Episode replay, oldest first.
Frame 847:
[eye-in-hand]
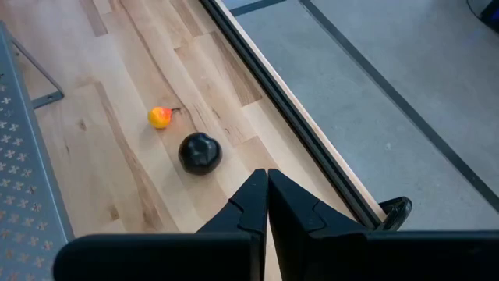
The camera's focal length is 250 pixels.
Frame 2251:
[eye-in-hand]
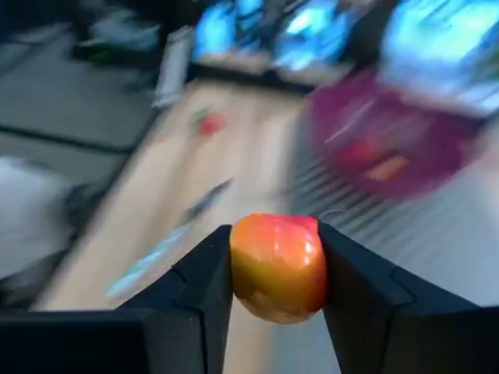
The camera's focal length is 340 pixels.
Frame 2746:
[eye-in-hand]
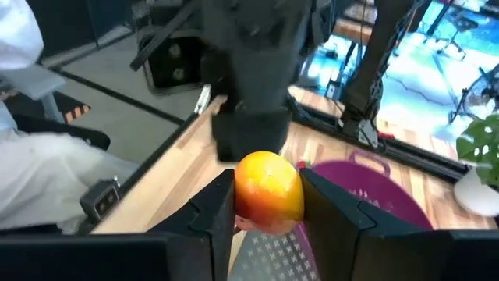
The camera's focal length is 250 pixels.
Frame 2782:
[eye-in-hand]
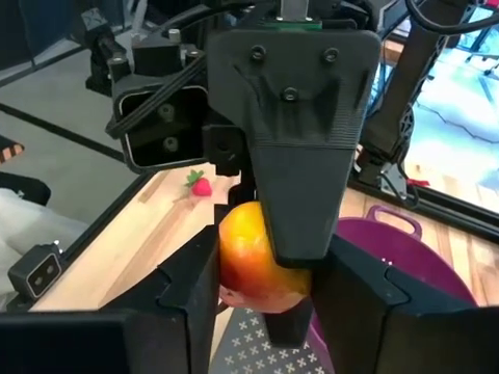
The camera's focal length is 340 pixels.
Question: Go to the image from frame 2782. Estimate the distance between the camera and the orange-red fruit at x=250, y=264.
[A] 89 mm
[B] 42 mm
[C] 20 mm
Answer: [A] 89 mm

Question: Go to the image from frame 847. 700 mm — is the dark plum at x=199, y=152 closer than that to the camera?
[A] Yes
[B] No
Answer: [A] Yes

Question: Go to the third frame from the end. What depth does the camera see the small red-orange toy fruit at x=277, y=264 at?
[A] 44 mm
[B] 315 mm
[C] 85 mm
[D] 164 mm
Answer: [C] 85 mm

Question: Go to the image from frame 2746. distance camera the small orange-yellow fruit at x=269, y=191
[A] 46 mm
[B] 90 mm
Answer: [B] 90 mm

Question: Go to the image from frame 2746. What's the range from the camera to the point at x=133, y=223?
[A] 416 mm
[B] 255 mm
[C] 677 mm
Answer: [A] 416 mm

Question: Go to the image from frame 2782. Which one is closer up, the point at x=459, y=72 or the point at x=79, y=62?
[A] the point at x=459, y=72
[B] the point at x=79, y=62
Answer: [B] the point at x=79, y=62

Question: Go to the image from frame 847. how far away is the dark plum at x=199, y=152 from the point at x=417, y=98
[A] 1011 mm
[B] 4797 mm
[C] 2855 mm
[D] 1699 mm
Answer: [D] 1699 mm

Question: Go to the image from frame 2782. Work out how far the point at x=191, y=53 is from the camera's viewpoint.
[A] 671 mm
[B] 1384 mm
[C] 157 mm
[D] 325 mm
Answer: [C] 157 mm

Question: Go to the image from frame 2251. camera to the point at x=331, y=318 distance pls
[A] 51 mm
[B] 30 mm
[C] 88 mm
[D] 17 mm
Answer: [C] 88 mm

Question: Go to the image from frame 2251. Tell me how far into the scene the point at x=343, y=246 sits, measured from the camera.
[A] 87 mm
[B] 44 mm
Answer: [A] 87 mm

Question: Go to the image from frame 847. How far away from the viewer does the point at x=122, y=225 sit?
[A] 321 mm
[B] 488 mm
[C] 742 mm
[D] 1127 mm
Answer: [A] 321 mm

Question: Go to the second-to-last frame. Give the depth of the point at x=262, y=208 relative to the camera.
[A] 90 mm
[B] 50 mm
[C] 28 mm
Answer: [A] 90 mm

